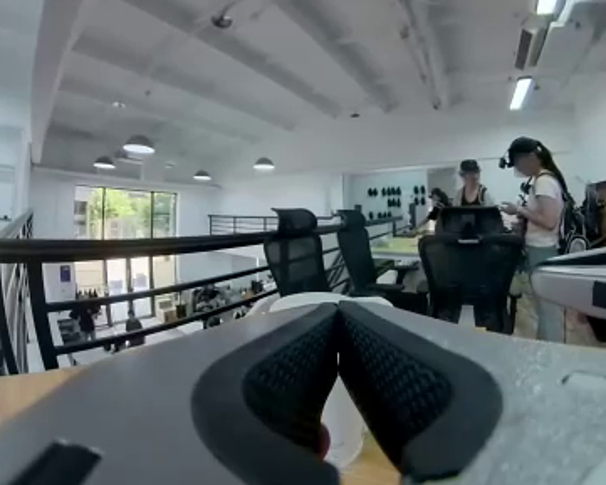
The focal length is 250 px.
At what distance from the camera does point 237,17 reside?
8.074 feet

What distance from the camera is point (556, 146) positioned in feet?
10.910

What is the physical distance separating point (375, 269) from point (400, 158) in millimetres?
4051

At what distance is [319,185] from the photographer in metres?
6.071

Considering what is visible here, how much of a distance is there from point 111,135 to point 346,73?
6.315m

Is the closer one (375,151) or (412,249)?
(412,249)

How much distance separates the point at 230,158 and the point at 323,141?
2.817 meters

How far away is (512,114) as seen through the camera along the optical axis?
3.715 meters

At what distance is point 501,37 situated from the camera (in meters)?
2.043

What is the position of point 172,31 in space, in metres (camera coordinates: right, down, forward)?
(-2.022, -2.845, 2.648)

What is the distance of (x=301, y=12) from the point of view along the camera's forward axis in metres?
2.322

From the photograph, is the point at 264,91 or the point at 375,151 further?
the point at 375,151

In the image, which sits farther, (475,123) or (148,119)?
(148,119)

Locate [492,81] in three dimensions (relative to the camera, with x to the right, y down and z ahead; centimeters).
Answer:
(344.7, -275.7, 317.4)

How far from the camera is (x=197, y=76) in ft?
13.180

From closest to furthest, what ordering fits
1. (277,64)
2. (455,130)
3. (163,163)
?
(277,64) < (455,130) < (163,163)

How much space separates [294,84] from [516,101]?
4144mm

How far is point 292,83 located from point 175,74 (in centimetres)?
226.5

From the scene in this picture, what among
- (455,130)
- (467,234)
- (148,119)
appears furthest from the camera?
(148,119)

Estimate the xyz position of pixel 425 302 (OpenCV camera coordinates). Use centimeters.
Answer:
(84.0, 45.9, 170.3)

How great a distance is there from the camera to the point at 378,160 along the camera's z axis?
5443mm

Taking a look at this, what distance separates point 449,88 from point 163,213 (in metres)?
7.618

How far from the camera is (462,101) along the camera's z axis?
4.217 meters
